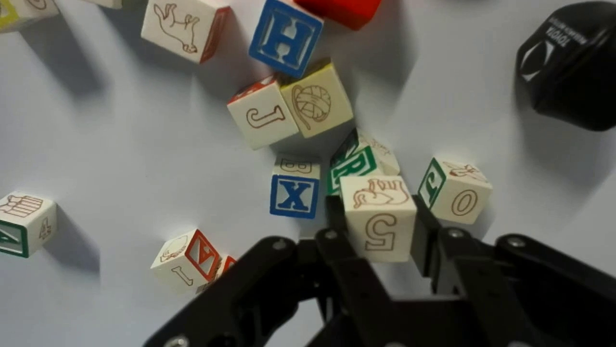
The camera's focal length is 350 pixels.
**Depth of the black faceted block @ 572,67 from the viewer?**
6.3 in.

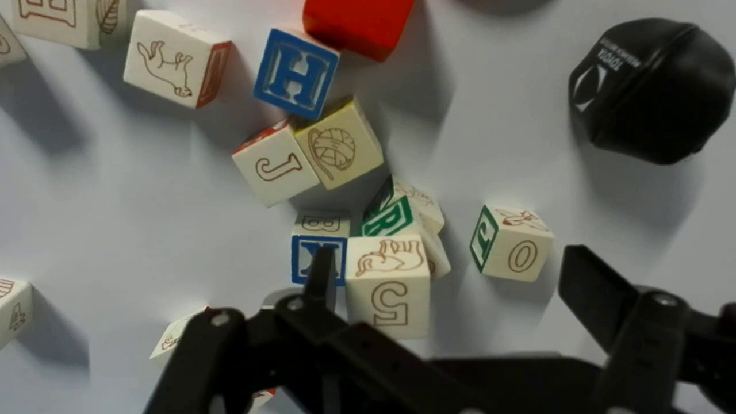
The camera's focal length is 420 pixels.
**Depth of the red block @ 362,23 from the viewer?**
6.4 in.

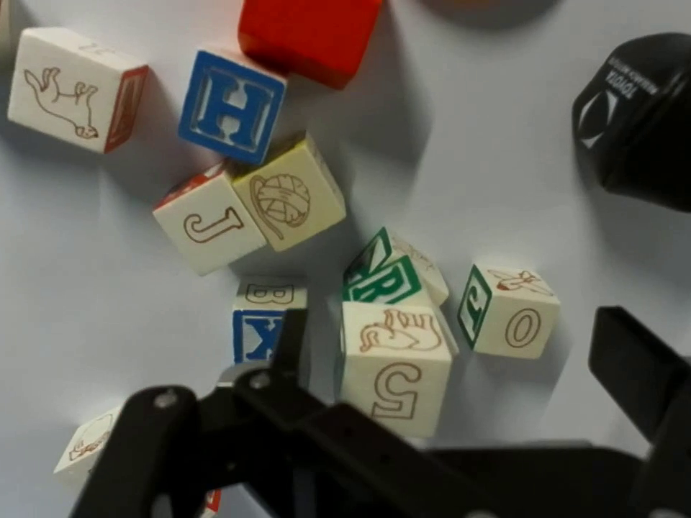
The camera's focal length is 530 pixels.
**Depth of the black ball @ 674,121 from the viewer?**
6.4 in.

